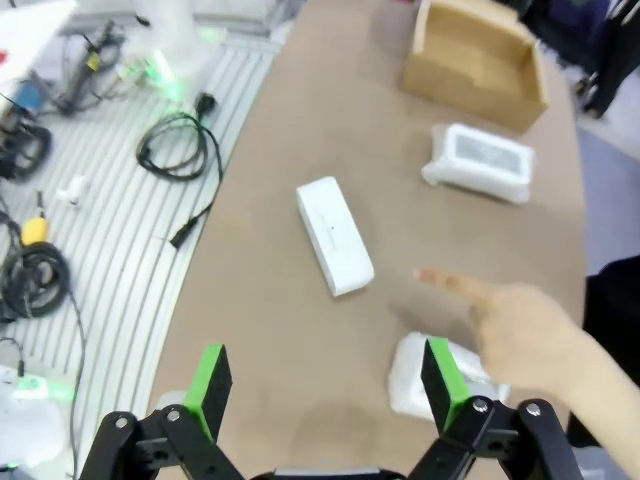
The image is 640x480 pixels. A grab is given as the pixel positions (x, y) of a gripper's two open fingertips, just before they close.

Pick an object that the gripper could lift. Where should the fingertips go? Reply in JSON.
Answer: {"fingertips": [[302, 242], [363, 234]]}

